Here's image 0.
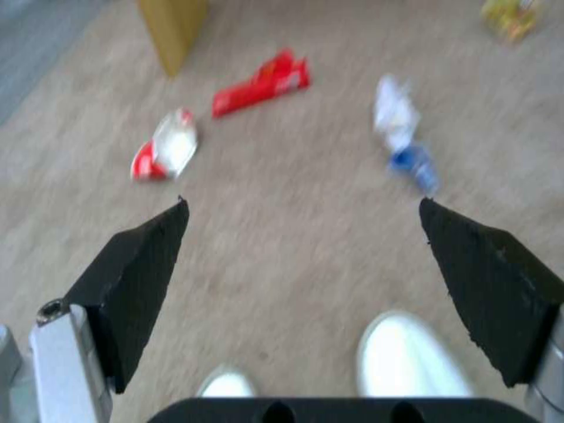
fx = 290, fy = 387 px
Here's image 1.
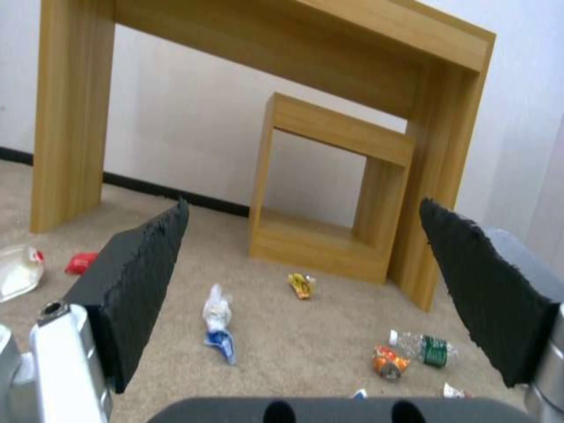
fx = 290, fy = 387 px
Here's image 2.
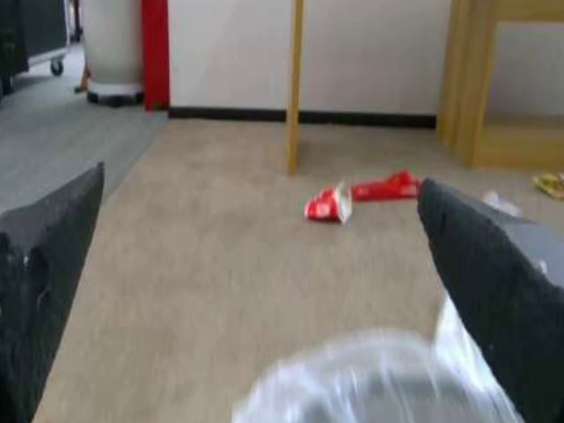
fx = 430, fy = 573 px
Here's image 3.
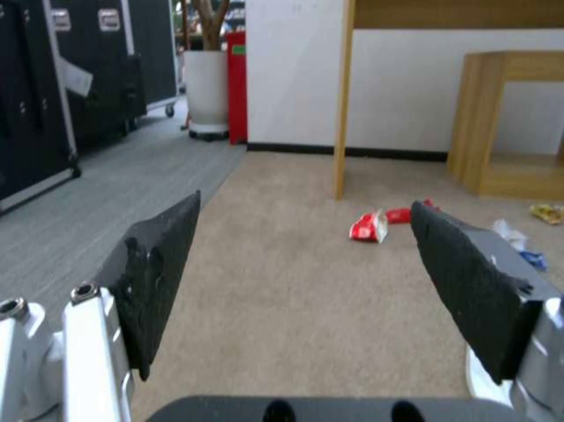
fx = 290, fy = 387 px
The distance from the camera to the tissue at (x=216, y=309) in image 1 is 65 cm.
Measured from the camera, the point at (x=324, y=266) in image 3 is 87 cm away.
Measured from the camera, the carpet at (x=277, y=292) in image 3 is 77 cm away.
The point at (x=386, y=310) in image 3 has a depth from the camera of 72 cm.
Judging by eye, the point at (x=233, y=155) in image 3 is 183 cm from the camera.
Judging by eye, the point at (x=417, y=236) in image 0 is 44 cm from the camera.
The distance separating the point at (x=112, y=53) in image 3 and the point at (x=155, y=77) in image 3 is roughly 72 cm.
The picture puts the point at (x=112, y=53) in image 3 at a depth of 184 cm.
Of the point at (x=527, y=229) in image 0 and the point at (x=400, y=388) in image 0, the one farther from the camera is the point at (x=527, y=229) in image 0.
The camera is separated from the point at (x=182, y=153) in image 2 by 161 cm.
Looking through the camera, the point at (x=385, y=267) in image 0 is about 43 cm away.
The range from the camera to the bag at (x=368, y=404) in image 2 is 31 cm.
